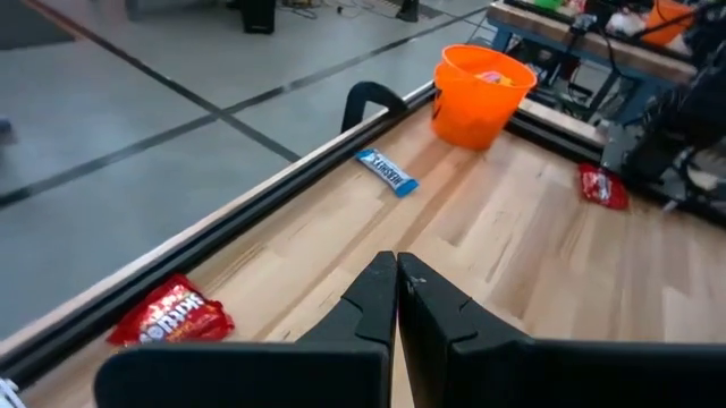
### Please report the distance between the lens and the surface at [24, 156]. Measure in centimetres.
about 157.4 centimetres

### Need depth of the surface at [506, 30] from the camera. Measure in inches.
about 59.3 inches

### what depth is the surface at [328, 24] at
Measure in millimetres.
about 3593 millimetres

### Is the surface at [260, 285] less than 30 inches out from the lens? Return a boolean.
true

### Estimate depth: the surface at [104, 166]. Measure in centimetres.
about 162.5 centimetres

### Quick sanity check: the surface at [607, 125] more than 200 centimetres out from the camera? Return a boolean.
false

